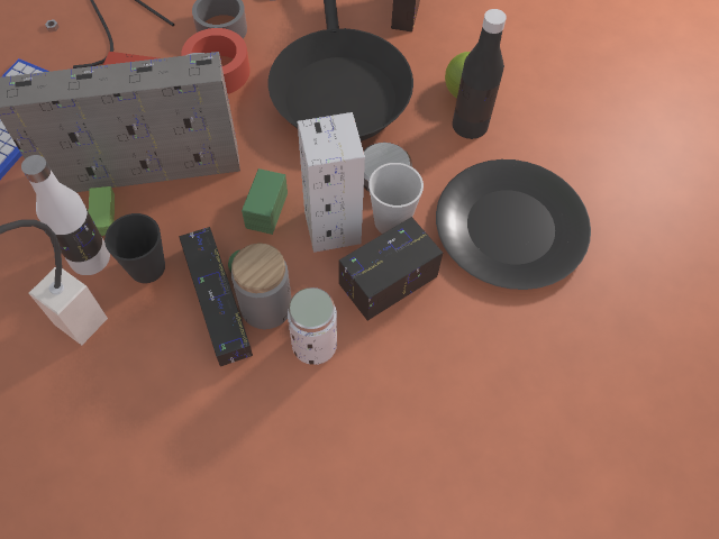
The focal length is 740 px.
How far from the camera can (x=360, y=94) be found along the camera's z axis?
126.1cm

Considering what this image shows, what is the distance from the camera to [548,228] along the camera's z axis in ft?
3.738

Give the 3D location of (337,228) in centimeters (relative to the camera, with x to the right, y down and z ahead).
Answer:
(-3.2, -5.9, 107.0)

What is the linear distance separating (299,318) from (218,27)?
611 mm

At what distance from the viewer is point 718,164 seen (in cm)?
120.9

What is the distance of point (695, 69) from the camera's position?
1308 mm

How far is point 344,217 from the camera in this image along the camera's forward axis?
1.048 meters

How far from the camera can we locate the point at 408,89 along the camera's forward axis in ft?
4.021

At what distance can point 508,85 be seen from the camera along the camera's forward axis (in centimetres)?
128.2

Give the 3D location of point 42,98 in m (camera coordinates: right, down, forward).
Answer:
(-0.425, -0.229, 0.982)

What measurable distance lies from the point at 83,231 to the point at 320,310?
1.155ft

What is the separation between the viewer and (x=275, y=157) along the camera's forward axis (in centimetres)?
119.9

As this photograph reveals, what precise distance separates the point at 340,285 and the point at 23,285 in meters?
0.467

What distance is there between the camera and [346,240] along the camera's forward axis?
1106mm

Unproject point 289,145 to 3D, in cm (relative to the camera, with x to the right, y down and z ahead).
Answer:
(-11.5, -20.3, 121.2)
